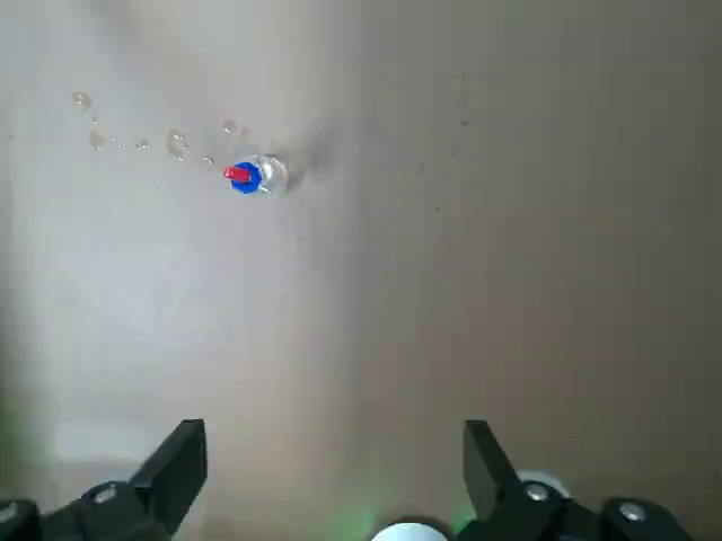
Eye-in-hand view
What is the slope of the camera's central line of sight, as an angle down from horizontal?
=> 77 degrees.
